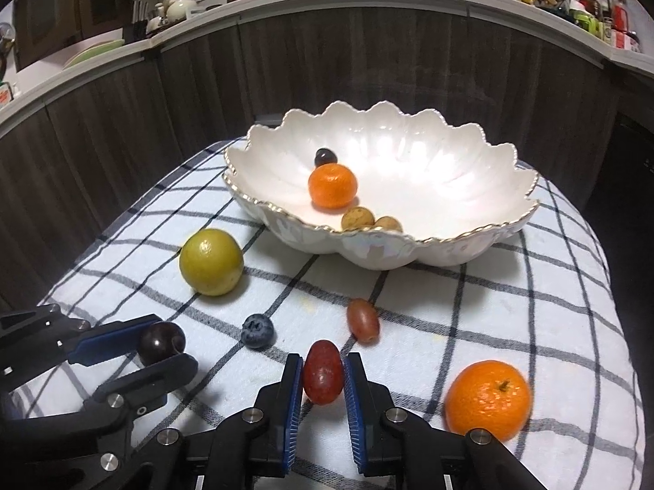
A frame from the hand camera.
Q1. In 'the dark grape @ (324, 156) is ___ the camera than the mandarin @ (487, 400)', which phrase, farther from or closer to, would make the sentence wrong?
1) closer to
2) farther from
A1. 1

Q2. To move the view from the red oval grape @ (324, 379) over to the mandarin @ (487, 400), should the camera pan left or right?
1) right
2) left
A2. 1

Q3. If a horizontal line swept down the image from its top edge, which would it touch first, the dark grape @ (324, 156) or the blueberry?
1) the blueberry
2) the dark grape
A3. 2

Q4. If you stuck a marker halfway between the mandarin @ (487, 400) and the blueberry, which side of the marker would the mandarin @ (487, 400) be on, right or left?
1) right
2) left
A4. 1

Q5. If the yellow-green fruit @ (211, 262) and the mandarin @ (487, 400) were lined up directly in front of the lens without changing how far each is from it, which would be at least partly hidden, the yellow-green fruit @ (211, 262) or the mandarin @ (487, 400)?
1) the yellow-green fruit
2) the mandarin
A5. 1

Q6. Between saying the yellow-green fruit @ (211, 262) is on the photo's right and saying it is on the photo's left, which is the mistake, the first or the second?
1) the second
2) the first
A6. 2

